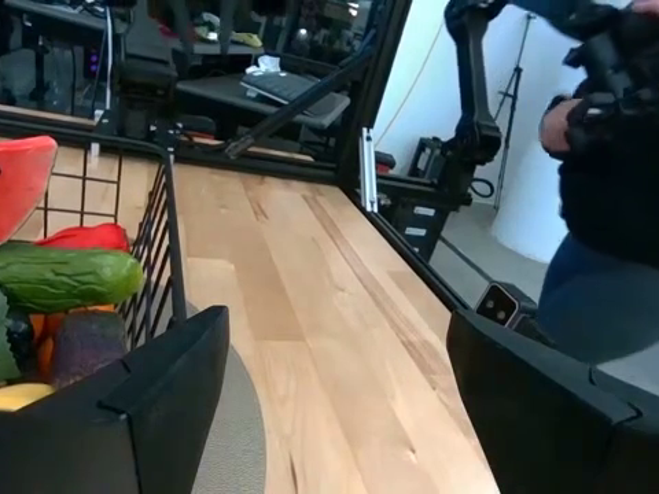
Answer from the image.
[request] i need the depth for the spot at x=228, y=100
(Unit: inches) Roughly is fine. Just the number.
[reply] 43
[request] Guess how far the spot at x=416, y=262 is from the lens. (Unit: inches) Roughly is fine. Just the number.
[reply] 24
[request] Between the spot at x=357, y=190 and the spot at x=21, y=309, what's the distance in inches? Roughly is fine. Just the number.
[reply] 25
